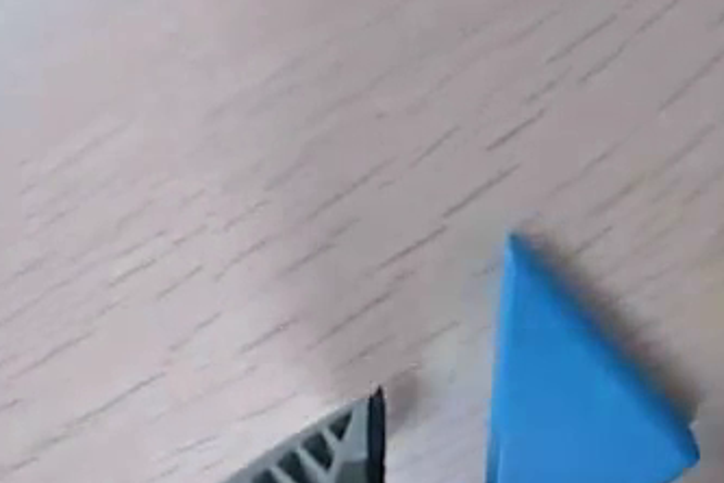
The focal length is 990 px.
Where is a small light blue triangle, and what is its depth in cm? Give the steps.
Pixel: (555, 392)
Edges: (488, 419), (692, 432)
Size in pixels = √((692 - 488)² + (432 - 419)²) = 204 px
Real size ≈ 2.3 cm
Depth = focal length × real size / size in pixels = 990 × 2.3 / 204 = 11.2 cm
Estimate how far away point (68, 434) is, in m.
0.120
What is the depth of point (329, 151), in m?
0.104
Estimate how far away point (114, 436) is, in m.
0.119
